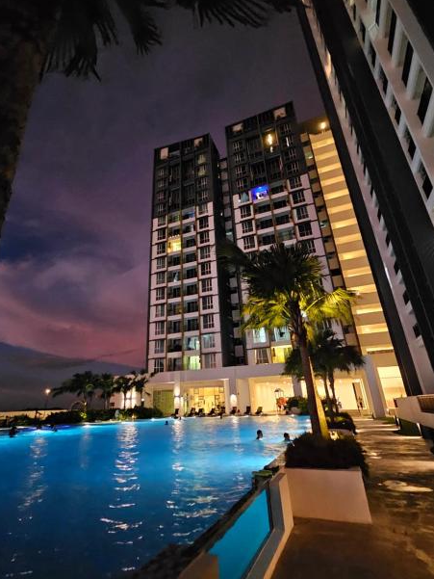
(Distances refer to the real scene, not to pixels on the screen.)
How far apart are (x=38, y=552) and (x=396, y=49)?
22.8 metres

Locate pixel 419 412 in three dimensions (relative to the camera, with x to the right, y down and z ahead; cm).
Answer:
(973, 590, 1687)

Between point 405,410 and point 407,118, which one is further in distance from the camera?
point 405,410

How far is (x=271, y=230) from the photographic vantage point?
51.7 metres

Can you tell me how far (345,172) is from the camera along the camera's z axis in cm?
2850

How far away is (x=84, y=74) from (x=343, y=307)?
12.0 m

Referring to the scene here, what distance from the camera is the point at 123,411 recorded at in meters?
46.2

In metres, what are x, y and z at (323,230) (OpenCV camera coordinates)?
(16.00, -9.08, 49.84)

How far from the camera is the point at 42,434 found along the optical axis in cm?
3218

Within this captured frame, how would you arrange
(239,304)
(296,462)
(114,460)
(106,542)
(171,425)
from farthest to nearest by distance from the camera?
(239,304) → (171,425) → (114,460) → (106,542) → (296,462)

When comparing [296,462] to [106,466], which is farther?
[106,466]

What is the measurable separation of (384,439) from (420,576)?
15.3 m

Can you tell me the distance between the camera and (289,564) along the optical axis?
4703 mm

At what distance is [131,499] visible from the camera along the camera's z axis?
38.6ft

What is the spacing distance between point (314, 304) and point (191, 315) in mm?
41215

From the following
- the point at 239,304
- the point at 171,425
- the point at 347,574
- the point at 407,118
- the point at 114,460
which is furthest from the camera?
the point at 239,304

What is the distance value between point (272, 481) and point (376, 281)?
24613mm

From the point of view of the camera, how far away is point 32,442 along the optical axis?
26053mm

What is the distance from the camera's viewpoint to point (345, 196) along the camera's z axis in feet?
165

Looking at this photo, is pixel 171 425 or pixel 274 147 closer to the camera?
pixel 171 425

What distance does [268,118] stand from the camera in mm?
60625

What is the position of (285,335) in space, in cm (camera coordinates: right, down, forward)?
(926, 621, 4601)

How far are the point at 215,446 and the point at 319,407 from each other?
13.5 m
